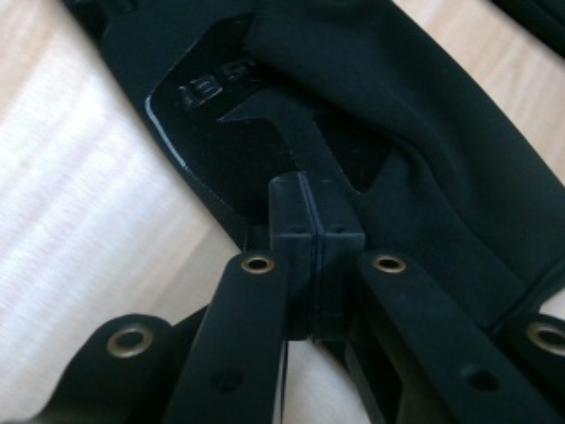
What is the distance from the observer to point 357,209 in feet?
0.37

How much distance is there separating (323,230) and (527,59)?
0.14 metres

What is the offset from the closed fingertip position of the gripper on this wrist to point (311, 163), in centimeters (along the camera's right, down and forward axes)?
(0.1, -1.6, 0.3)

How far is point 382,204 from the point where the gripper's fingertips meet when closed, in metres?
0.02

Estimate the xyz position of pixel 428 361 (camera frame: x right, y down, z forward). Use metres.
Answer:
(0.020, 0.021, 0.053)

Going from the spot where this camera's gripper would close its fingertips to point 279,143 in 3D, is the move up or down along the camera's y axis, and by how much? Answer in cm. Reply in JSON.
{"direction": "up", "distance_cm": 2.2}

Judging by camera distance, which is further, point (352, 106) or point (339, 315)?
point (352, 106)

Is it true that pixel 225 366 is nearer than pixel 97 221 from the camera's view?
Yes

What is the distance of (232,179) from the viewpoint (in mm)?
104

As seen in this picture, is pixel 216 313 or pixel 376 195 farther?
pixel 376 195

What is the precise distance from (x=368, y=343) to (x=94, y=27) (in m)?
0.13

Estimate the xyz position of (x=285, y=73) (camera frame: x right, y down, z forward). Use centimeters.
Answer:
(0.1, -4.4, 12.1)

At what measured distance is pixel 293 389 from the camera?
0.340 ft

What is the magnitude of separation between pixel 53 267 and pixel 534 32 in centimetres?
20.3

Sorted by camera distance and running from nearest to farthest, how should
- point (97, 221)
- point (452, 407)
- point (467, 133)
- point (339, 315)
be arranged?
1. point (452, 407)
2. point (339, 315)
3. point (97, 221)
4. point (467, 133)

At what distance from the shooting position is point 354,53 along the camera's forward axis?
13.2 cm

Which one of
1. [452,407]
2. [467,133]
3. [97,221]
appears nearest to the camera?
[452,407]

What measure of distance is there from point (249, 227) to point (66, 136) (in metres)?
0.06

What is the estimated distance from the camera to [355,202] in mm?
113

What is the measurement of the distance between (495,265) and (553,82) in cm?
9.7

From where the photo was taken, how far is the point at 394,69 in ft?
0.44

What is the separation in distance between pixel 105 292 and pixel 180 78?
64 millimetres

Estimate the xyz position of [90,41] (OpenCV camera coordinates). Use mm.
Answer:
(-63, -56, 123)

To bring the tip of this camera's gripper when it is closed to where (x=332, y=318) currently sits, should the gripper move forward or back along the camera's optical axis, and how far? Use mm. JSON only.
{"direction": "back", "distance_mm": 25}

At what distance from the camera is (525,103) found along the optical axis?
15.2 centimetres

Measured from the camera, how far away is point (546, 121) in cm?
15.2

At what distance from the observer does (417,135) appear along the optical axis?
12.1 cm
